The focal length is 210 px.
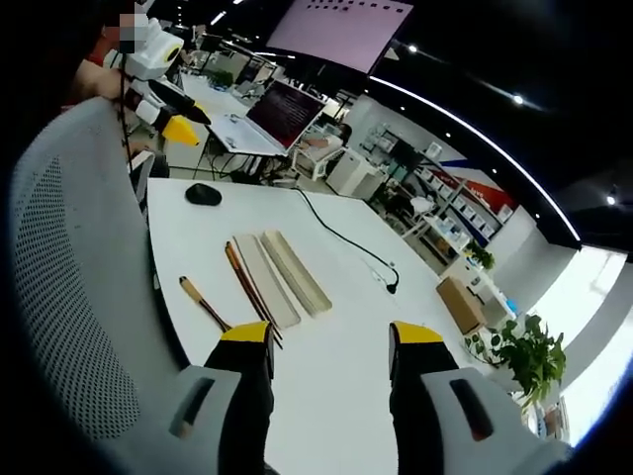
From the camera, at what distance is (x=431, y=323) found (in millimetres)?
625

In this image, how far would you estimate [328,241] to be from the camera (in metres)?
0.675

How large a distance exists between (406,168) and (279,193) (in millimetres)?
3919

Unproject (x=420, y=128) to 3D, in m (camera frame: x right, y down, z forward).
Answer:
(2.869, -3.154, 5.408)

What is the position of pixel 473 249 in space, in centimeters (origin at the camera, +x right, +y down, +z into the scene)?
(236.4, 30.7, 278.6)

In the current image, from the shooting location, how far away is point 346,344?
383mm

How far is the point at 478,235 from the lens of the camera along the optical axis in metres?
4.316

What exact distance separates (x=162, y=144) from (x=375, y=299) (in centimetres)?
269.4

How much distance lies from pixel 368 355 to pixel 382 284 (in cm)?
29.6

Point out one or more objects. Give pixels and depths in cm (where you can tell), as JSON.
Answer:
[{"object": "chair", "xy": [69, 297]}, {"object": "tray", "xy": [265, 280], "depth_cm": 40.5}]

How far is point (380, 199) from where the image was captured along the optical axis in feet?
15.817

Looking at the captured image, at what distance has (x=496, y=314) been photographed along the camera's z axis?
7.073 feet

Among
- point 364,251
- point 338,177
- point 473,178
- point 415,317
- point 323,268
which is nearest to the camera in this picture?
point 323,268

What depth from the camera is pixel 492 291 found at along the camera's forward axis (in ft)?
7.326

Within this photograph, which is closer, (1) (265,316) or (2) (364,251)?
(1) (265,316)

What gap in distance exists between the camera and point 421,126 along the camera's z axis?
530.2cm

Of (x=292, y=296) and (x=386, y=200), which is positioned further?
(x=386, y=200)

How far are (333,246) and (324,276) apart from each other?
0.163 m
